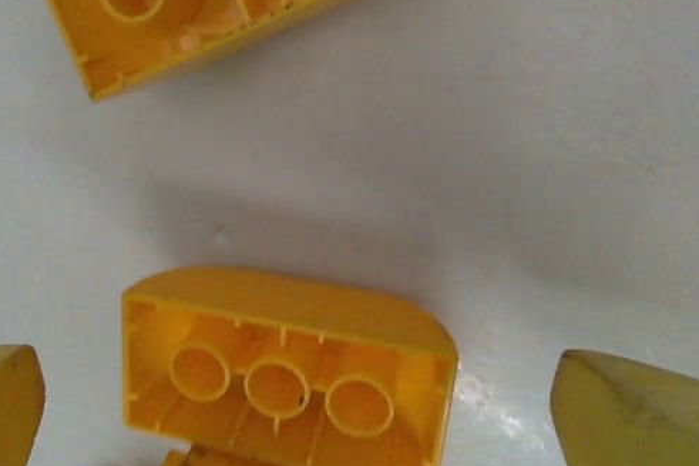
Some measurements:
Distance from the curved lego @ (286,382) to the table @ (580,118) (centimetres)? Estimated: 7.4 centimetres.
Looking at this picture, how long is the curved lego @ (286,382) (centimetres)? Maybe 6.2 centimetres.
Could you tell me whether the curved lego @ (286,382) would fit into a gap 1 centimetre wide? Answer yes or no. no
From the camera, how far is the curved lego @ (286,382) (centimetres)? I'd say 10.9 centimetres.
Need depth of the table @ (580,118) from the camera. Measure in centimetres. 10.2 centimetres from the camera.
